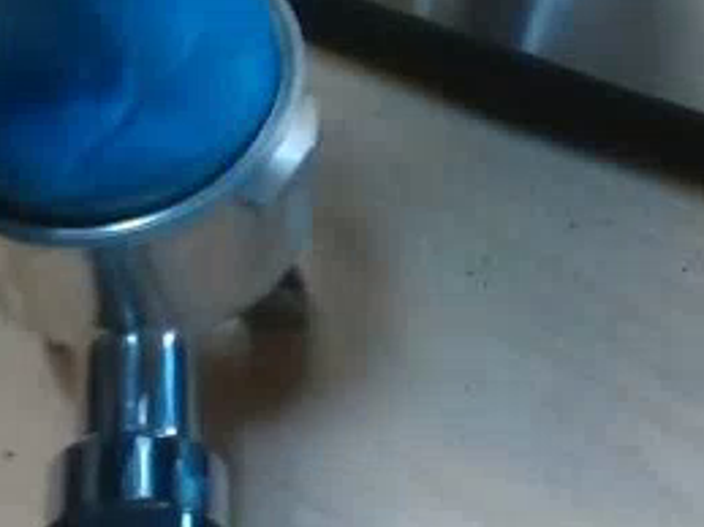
Which one is more distant from the lens: the surface at (670, 33) or the surface at (186, 137)?

The surface at (670, 33).

Figure out whether the surface at (120, 120) or the surface at (308, 433) is nearer the camera.

The surface at (120, 120).

I want to know how far the surface at (256, 264) is from the camera.

Depth: 23.9 cm.

Estimate how far the surface at (256, 264) lies from the surface at (186, 137) in the physical scene.

I'd say 2.6 cm.

what is distance of the surface at (42, 308) to the camera

I'd estimate 24.3 cm.

